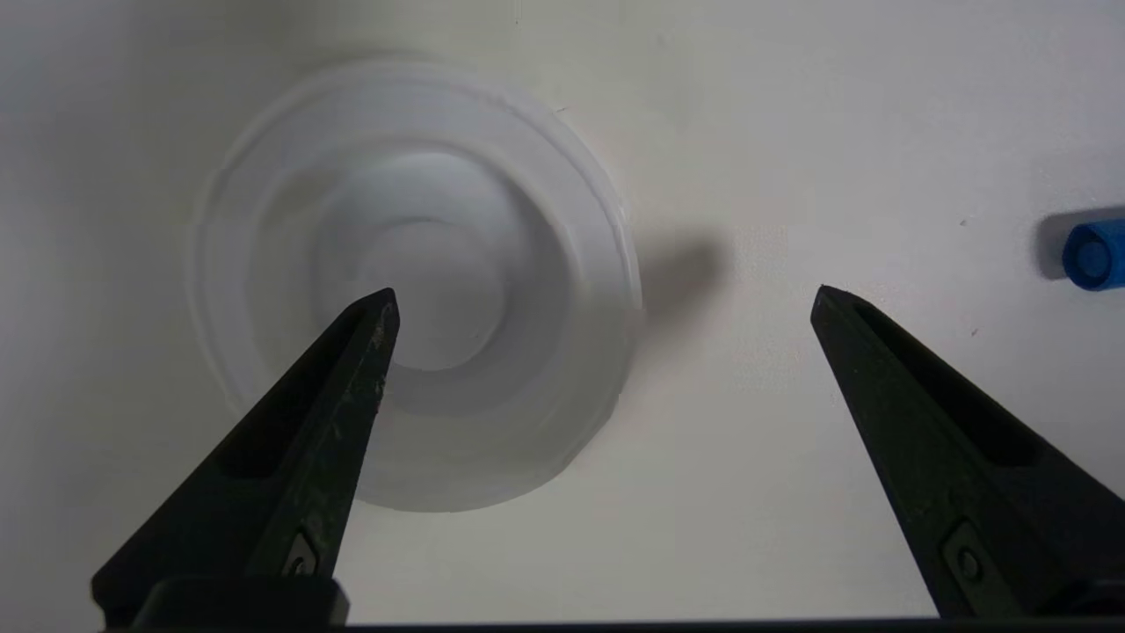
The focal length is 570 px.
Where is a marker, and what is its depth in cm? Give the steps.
Position in the image: (1092, 256)
Endpoints: (1092, 221), (1092, 291)
Apparent size = 291 - 221 = 70 px
Physical size ≈ 1.8 cm
Distance = focal length × physical size / apparent size = 570 × 1.8 / 70 = 14.7 cm
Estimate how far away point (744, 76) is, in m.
0.15
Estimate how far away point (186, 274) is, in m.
0.17
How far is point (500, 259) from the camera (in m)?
0.16
